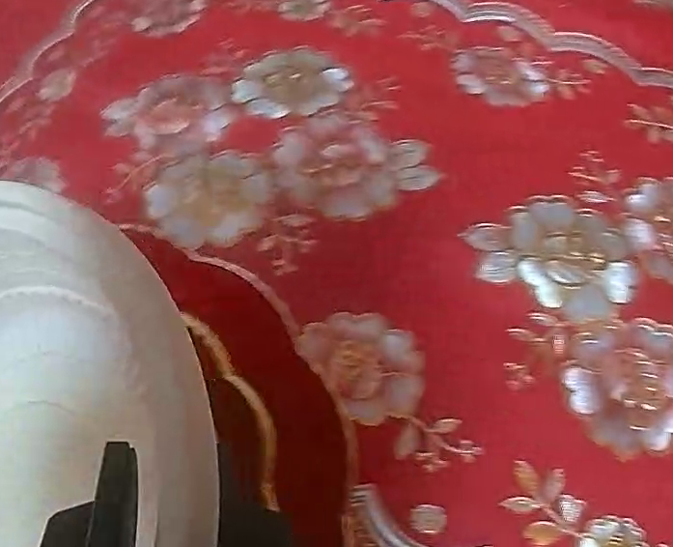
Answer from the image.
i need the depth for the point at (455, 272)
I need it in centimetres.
23.9 centimetres from the camera.
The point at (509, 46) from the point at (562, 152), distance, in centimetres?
They're about 7.0 centimetres apart.
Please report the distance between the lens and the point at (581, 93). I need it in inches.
10.8 inches.
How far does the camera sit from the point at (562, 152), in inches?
10.2 inches, roughly.
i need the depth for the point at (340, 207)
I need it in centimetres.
About 25.7 centimetres from the camera.
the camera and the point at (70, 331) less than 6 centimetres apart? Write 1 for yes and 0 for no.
0
